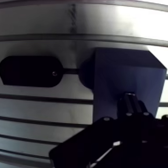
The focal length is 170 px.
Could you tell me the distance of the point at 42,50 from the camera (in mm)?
235

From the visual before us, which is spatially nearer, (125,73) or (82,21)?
(125,73)

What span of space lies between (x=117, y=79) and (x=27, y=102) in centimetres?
17.2

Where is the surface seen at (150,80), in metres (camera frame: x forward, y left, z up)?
(0.166, -0.068, 0.004)

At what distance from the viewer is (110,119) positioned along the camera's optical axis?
5.08 inches

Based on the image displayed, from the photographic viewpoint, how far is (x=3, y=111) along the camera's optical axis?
0.292 m

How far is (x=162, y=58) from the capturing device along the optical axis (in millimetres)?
224

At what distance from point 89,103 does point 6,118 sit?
166 mm

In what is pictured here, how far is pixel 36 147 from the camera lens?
0.326m

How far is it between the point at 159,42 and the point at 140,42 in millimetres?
29

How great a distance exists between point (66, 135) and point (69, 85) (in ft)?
0.343

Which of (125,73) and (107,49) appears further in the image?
(107,49)

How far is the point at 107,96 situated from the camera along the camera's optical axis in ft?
0.585

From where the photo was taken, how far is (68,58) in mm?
237

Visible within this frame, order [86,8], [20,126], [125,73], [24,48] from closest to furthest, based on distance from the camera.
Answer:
1. [125,73]
2. [86,8]
3. [24,48]
4. [20,126]

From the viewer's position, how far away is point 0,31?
0.225m

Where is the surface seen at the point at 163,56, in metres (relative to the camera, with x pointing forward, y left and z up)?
(0.223, -0.112, 0.040)
